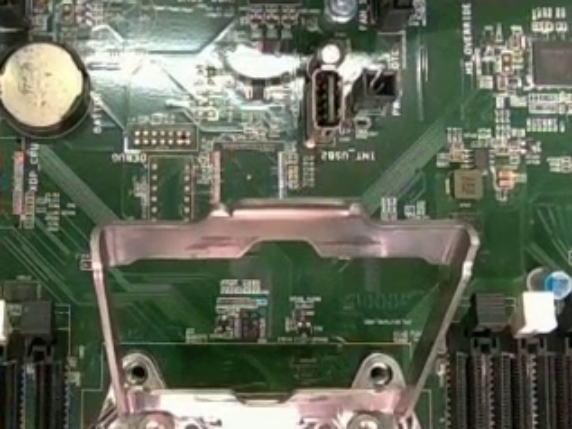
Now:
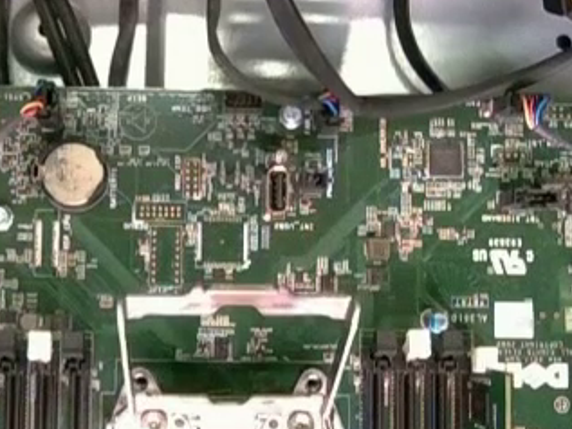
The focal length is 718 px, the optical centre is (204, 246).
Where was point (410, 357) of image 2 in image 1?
[525, 332]
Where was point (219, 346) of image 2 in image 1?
[246, 324]
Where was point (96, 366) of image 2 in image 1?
[75, 353]
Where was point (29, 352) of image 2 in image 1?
out of view
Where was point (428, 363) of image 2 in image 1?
[550, 340]
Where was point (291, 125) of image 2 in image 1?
[341, 18]
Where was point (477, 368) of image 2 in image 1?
out of view
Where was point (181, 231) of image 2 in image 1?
[191, 164]
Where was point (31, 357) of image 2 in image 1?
out of view
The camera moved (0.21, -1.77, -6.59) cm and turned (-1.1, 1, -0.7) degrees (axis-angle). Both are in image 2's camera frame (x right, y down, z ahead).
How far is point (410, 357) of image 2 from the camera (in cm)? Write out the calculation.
Match in image 1: (525, 332)
Lens distortion: small
With the camera's turn undone = (525, 332) rotated by (1.1, -1, 0.7) degrees = (508, 321)
Parallax in x = 508 - 410 = 98 px
Pixels from centre = 508 - 204 = 304 px
Depth = (focal length * move right - pixels from centre * move ahead) / parallax = (718 * 0.21 - 304 * (-6.59)) / 98 = (150.78 - (-2003.36)) / 98 = 2154.14 / 98 = 22.0 cm
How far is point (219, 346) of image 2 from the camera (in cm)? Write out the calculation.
Match in image 1: (246, 324)
Lens distortion: small
With the camera's turn undone = (246, 324) rotated by (1.1, -1, 0.7) degrees = (233, 310)
Parallax in y = 310 - 346 = -36 px
Pixels from centre = 310 - 246 = 64 px
Depth = (focal length * move down - pixels from centre * move ahead) / parallax = (718 * (-1.77) - 64 * (-6.59)) / (-36) = (-1270.86 - (-421.76)) / (-36) = -849.1 / (-36) = 23.6 cm
